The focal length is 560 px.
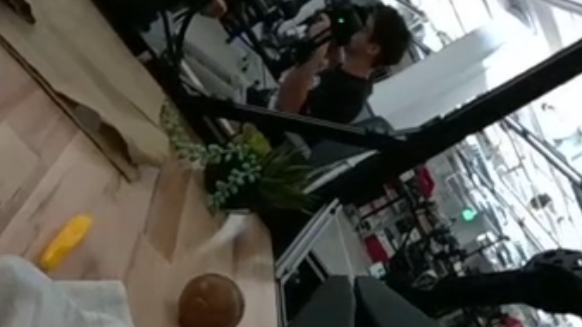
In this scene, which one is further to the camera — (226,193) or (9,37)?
(226,193)

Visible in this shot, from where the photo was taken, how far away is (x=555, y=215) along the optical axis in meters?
4.21

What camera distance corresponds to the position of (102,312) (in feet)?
1.13

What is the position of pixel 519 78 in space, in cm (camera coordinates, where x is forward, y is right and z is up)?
(74.7, 30.6, 11.3)

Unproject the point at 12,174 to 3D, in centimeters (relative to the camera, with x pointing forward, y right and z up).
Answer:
(36.2, -17.7, -0.8)

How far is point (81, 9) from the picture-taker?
625 millimetres

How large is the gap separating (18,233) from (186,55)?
468 mm

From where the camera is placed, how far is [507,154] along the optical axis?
4344 millimetres

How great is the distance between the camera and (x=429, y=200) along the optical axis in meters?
4.30

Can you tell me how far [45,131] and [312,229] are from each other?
1.500 feet

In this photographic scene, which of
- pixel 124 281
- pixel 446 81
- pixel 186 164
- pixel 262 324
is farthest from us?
pixel 446 81

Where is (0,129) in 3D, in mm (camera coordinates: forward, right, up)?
(377, -192, 22)

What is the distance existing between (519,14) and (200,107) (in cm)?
406.6

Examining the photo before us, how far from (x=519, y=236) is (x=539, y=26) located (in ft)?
5.18

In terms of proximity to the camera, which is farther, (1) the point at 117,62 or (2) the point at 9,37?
(1) the point at 117,62

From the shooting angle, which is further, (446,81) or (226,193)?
(446,81)

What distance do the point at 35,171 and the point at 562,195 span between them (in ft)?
14.54

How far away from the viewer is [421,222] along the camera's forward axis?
4.28 meters

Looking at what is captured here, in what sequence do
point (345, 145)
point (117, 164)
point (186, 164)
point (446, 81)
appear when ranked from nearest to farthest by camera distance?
point (117, 164)
point (186, 164)
point (345, 145)
point (446, 81)

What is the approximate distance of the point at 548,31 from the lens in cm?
402.9

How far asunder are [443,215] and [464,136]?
3.74 metres

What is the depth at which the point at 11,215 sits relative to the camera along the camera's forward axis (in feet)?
1.11

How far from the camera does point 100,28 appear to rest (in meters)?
0.65
